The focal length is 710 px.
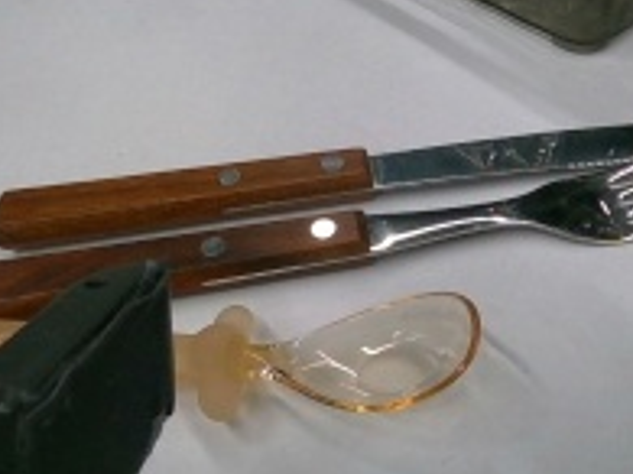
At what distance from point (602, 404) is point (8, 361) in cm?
11.4

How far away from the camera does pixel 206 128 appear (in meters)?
0.216

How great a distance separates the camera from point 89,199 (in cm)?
18.5

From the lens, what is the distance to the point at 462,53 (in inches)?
8.87

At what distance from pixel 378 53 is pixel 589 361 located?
0.127 meters

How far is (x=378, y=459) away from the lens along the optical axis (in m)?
0.139

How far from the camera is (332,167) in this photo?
0.183 m

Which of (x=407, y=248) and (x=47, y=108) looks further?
(x=47, y=108)

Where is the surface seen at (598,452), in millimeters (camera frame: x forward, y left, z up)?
(133, -55, -42)

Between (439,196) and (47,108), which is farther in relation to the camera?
(47,108)

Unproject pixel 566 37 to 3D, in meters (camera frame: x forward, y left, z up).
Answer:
(0.219, -0.080, 0.064)

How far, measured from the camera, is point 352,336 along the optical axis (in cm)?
15.8

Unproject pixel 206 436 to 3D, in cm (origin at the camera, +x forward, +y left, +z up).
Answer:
(14.8, 2.3, -4.1)

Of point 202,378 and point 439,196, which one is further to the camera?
point 439,196

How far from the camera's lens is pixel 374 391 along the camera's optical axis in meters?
0.148

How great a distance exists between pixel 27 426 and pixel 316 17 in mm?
210

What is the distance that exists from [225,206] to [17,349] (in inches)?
4.32

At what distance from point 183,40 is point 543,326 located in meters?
0.163

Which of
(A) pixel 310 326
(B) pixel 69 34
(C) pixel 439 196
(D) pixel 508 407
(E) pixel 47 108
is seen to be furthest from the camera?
(B) pixel 69 34

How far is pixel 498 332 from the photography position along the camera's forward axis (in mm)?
155

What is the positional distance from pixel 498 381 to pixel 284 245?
59 millimetres

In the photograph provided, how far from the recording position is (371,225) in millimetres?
173

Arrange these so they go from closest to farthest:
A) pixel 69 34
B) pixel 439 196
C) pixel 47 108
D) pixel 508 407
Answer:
pixel 508 407
pixel 439 196
pixel 47 108
pixel 69 34
